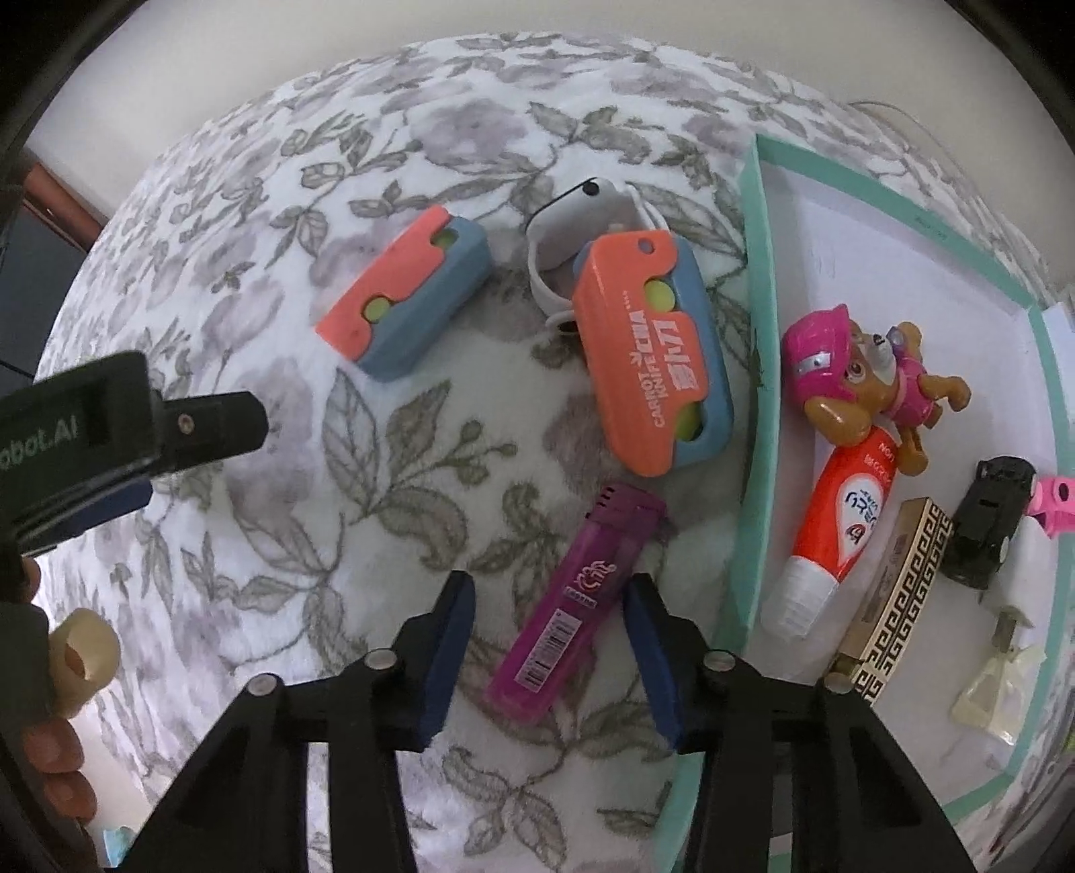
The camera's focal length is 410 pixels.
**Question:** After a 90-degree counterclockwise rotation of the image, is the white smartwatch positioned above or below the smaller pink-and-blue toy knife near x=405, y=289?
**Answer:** above

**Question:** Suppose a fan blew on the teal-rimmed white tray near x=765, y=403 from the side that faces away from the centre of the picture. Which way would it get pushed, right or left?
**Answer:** left

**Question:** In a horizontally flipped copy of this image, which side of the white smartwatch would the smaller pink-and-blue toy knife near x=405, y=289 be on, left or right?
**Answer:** right

